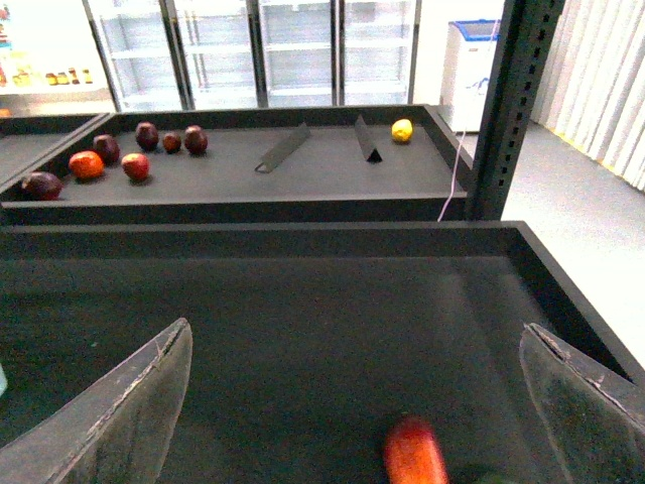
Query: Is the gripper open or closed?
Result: It is open.
Query: I want to know how far the dark post at (514, 101) is from the camera. Use cm. Return JSON.
Result: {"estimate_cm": 64.9}
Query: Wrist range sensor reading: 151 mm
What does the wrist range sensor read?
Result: The wrist range sensor reads 151 mm.
Query: Can you estimate how far the dark post at (514, 101) is from the spot at (363, 457), in cm? Return JSON.
Result: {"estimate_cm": 57.9}
Query: Guess how far the spot at (411, 319) is from the lens. Use cm. Return JSON.
Result: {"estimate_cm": 65.4}
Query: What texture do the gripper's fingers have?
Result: The gripper's fingers have a fine ribbed texture.
Query: If I'm looking through this camera, how far away is the spot at (144, 197), in cm? Return JSON.
Result: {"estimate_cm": 103.1}
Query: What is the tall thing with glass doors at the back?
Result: It looks like an empty glass-fronted display case with shelves.
